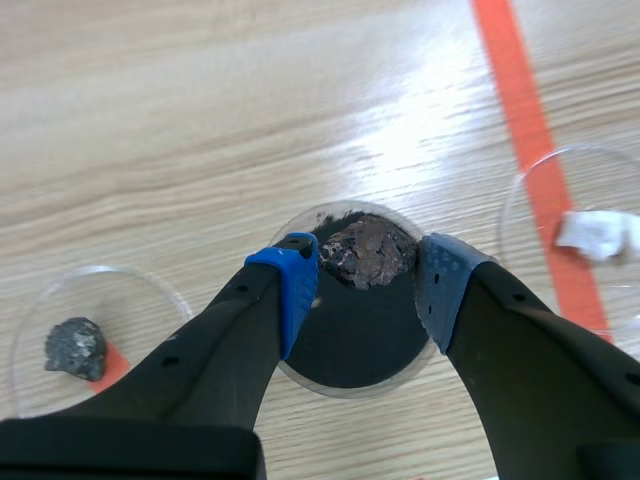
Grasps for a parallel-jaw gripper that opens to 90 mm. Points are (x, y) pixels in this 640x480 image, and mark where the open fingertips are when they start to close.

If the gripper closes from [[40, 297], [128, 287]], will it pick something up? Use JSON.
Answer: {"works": false, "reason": "misses"}

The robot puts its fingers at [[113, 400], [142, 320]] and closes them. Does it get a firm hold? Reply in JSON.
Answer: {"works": false, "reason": "slips"}

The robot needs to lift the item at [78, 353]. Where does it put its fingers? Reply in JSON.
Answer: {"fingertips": [[40, 354], [130, 344]]}

